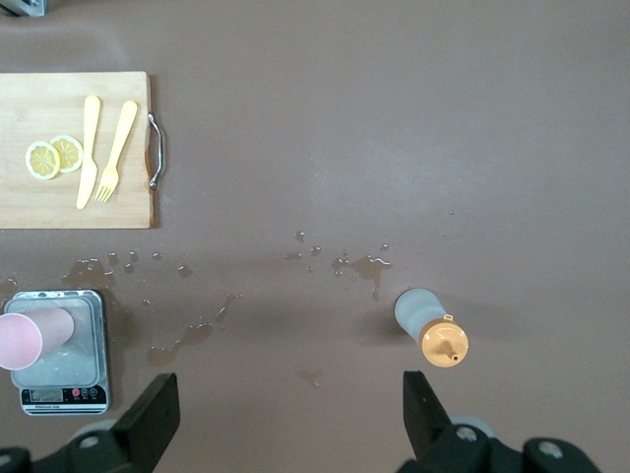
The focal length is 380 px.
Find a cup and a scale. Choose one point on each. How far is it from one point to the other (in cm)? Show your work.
Cup: pixel (31, 334), depth ≈ 50.0 cm
Scale: pixel (64, 383), depth ≈ 59.3 cm
Gap in the image plane ≈ 10.3 cm
Depth gap = 59.3 - 50.0 = 9.3 cm
Straight-line distance = sqrt(gap in the image plane^2 + depth gap^2) = sqrt(10.3^2 + 9.3^2) = 13.9 cm
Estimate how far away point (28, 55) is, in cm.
59.1
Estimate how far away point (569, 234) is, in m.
0.578
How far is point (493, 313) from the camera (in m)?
0.592
